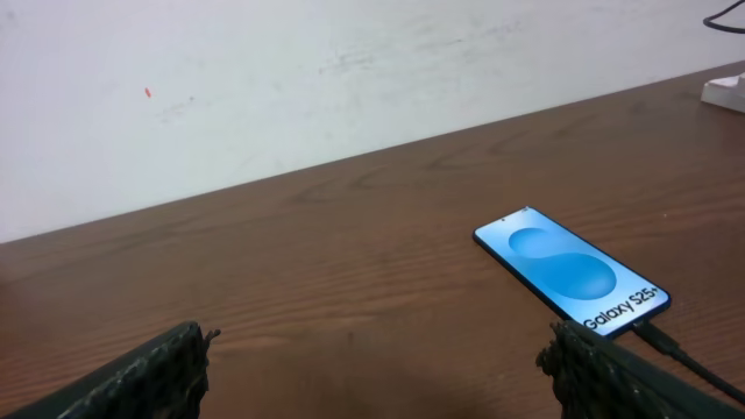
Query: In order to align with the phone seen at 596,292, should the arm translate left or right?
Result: right
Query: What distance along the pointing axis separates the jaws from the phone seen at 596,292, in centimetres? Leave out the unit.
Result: 16.2
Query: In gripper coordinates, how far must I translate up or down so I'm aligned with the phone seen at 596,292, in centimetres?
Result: 11.3 down
